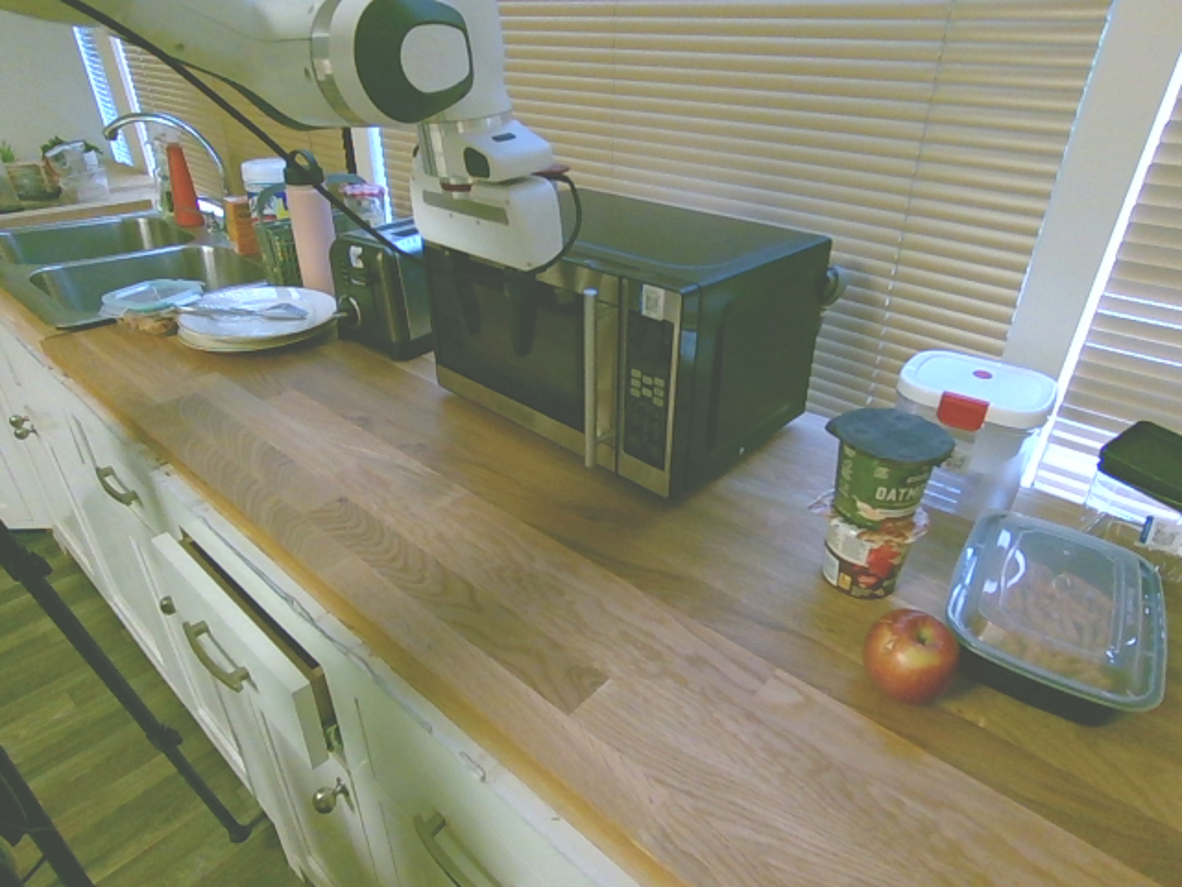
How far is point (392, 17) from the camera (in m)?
0.513
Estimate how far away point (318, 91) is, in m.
0.553
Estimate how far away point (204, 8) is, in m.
0.515
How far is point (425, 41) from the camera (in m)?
0.533
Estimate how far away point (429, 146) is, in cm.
63.8
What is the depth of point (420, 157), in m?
0.734
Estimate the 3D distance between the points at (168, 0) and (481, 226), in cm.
27.6
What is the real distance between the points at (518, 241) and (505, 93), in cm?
12.6
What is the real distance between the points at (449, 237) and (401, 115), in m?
0.181
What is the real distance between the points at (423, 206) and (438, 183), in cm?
4.5
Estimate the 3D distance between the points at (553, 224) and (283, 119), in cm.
23.7
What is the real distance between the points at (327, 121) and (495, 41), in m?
0.153
